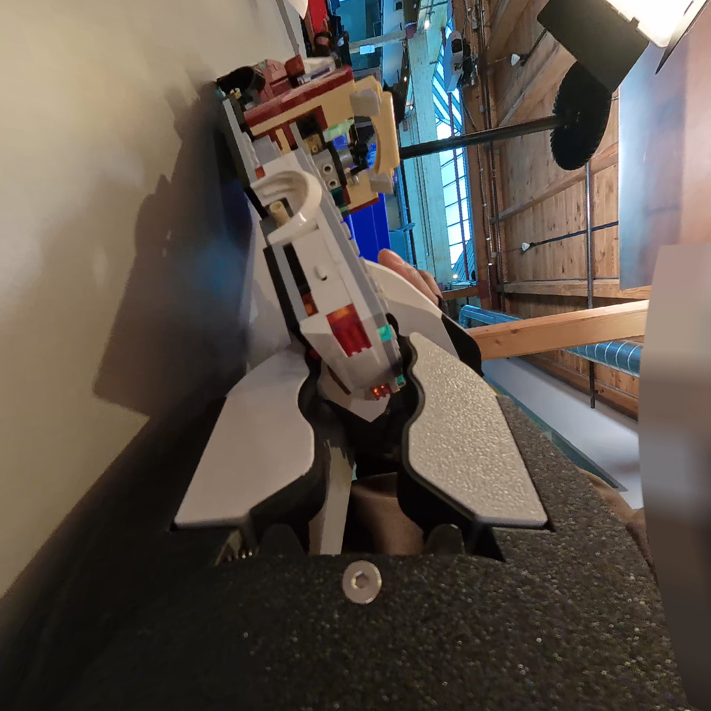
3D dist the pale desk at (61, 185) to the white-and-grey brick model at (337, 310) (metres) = 0.070
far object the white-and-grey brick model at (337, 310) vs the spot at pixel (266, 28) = spot at pixel (266, 28)
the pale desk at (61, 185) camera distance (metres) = 0.078
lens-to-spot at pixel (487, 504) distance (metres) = 0.063
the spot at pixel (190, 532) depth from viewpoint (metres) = 0.061
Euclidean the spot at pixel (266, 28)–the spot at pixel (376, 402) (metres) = 0.380
